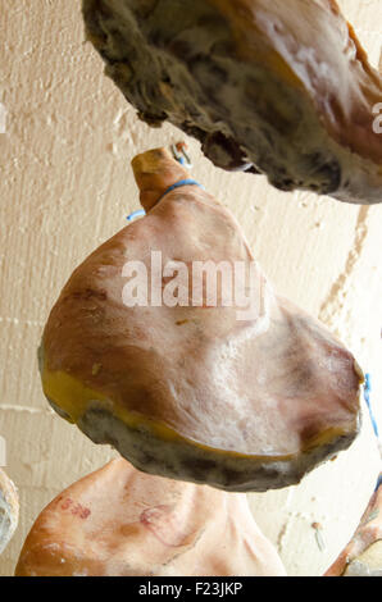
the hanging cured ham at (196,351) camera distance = 109.4 cm
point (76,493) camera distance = 144.3 cm
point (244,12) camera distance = 91.2 cm
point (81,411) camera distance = 103.4 cm
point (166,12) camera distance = 91.8 cm
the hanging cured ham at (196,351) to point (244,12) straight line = 36.7 cm
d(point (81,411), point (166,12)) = 40.4 cm
